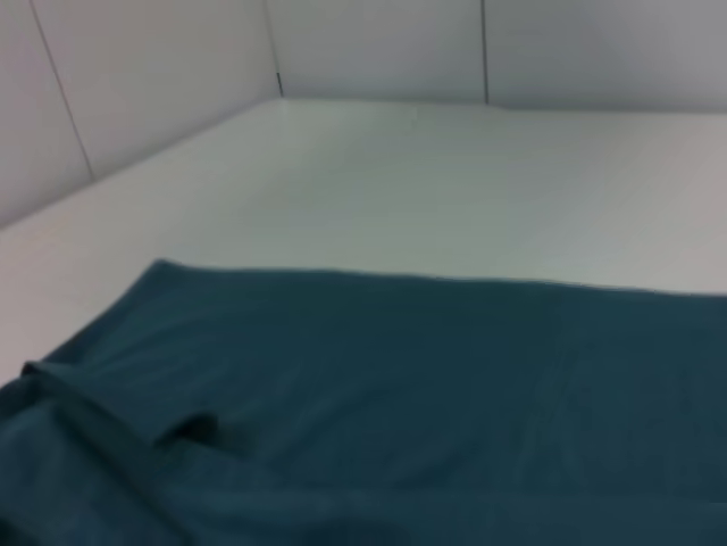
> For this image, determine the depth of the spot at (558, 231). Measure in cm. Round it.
Roughly 61 cm from the viewpoint.
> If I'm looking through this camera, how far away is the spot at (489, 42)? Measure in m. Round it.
It's 0.94 m away.
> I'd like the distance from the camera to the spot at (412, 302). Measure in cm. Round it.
Around 53 cm.
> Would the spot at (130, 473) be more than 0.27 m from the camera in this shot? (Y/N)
Y.
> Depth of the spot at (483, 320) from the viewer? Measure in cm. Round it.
Maybe 49 cm.
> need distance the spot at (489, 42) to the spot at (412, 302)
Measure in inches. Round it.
Around 22 in, point to point.
